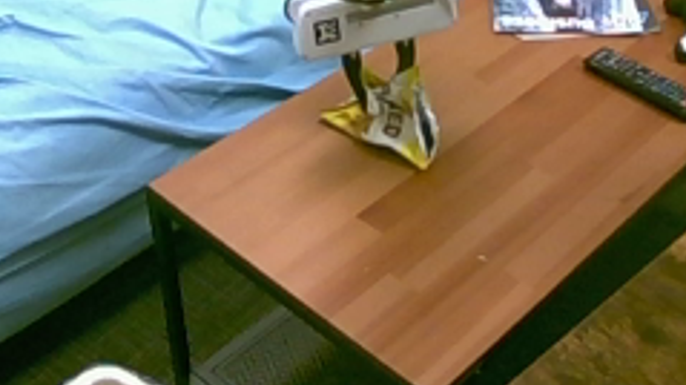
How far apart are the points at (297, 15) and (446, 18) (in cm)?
18.3
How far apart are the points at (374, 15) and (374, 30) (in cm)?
1.8
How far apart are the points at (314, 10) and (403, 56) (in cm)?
13.8
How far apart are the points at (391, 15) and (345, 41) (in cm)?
6.3
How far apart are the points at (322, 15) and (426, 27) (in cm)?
13.2
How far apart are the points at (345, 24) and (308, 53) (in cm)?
5.6
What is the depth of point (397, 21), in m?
1.356
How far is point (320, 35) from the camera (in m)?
1.335
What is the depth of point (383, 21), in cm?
135.1
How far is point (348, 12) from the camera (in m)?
1.335
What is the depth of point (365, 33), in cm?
135.1
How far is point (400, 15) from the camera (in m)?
1.354
